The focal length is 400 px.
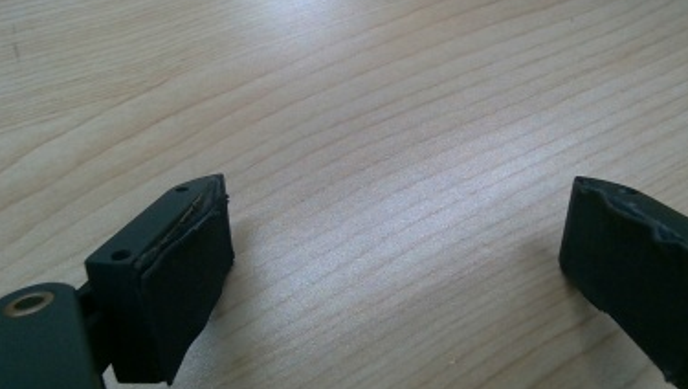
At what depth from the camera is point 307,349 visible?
92 mm

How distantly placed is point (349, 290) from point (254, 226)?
0.030 meters

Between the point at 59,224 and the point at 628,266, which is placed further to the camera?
the point at 59,224

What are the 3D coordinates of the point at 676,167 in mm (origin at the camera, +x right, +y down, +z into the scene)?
(94, -8, 108)

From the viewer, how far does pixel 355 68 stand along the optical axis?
0.127 m

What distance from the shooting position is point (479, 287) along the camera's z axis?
0.096 metres

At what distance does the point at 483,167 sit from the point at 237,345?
0.078m

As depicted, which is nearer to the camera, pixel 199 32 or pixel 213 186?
pixel 213 186

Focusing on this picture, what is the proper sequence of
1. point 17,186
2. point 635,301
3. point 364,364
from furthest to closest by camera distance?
point 17,186 > point 364,364 > point 635,301

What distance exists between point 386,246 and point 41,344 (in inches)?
2.76

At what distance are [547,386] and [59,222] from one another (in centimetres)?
12.7

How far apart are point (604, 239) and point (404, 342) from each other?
0.155 ft

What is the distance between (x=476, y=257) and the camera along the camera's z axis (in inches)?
3.92

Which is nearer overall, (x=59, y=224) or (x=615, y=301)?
(x=615, y=301)

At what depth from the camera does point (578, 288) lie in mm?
91

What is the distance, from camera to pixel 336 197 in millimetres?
108

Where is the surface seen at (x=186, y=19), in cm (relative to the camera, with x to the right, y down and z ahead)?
(-5.5, -6.1, 13.9)

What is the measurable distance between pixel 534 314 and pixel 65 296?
0.310 ft

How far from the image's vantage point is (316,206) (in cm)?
10.7

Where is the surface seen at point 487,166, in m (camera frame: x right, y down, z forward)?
(0.040, -0.008, 0.110)

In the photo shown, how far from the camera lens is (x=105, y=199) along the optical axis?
0.361 feet

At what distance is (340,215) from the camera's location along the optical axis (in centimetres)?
10.6

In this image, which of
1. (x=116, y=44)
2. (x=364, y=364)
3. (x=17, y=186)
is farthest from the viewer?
(x=116, y=44)
